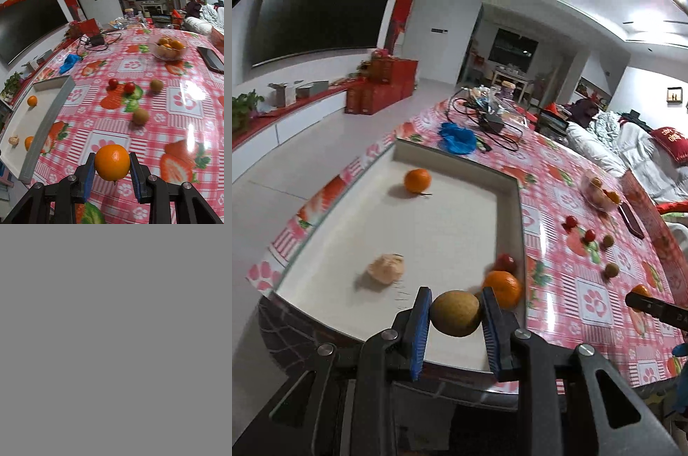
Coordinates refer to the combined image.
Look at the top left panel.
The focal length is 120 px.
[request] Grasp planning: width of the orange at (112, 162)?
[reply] Approximately 3.4 cm.
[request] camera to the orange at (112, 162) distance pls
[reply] Approximately 9.3 cm.
